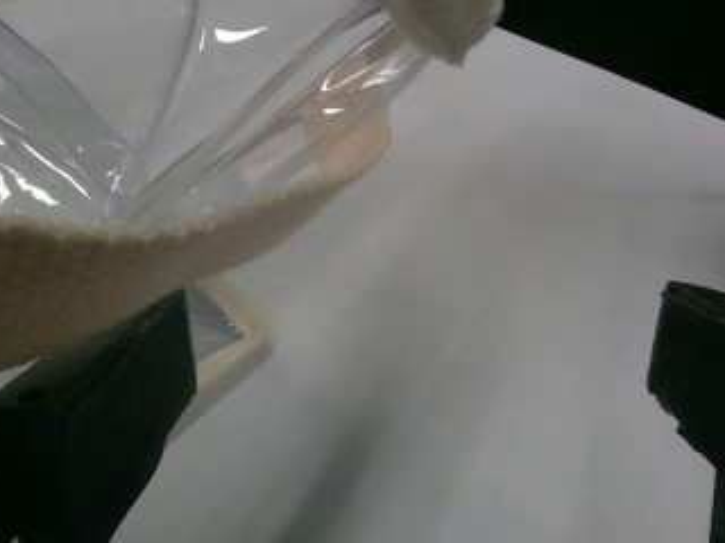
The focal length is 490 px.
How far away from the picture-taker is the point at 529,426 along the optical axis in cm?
18.7

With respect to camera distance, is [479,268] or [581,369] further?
[479,268]

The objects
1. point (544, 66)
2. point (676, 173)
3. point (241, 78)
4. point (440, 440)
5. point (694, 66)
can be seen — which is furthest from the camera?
point (694, 66)

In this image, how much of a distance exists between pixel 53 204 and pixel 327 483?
0.560 feet

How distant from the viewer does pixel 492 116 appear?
0.38m

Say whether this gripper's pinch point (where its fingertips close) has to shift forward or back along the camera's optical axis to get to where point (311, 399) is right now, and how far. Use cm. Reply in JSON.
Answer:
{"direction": "forward", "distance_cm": 6.3}

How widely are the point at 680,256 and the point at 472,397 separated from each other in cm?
19.7

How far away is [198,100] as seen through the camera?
310mm

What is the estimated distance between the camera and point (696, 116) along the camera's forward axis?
497 millimetres

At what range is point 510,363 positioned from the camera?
20.8 centimetres

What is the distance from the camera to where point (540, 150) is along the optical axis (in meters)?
0.36

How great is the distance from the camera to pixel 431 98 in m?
0.38

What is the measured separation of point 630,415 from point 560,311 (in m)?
0.06

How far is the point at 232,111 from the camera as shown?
1.008 feet

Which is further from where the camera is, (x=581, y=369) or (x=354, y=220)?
(x=354, y=220)

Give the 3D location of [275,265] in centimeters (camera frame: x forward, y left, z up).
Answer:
(22.0, 3.9, 0.2)

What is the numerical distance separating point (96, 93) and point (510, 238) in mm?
255

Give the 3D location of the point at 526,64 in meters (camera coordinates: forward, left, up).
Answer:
(0.484, -0.164, 0.206)

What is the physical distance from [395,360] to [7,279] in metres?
0.16

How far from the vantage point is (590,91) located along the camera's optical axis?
1.551 ft

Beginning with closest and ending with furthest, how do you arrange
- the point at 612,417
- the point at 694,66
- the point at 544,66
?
the point at 612,417, the point at 544,66, the point at 694,66

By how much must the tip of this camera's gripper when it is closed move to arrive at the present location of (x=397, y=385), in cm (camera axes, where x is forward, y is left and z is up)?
(7.5, -0.2, -3.6)

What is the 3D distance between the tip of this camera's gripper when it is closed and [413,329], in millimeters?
99

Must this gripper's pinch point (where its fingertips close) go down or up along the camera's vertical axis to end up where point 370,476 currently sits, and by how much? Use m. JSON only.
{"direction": "down", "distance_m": 0.059}

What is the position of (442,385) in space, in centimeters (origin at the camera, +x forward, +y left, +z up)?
(19.2, -3.2, -4.5)

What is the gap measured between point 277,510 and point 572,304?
172mm

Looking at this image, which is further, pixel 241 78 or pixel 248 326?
pixel 241 78
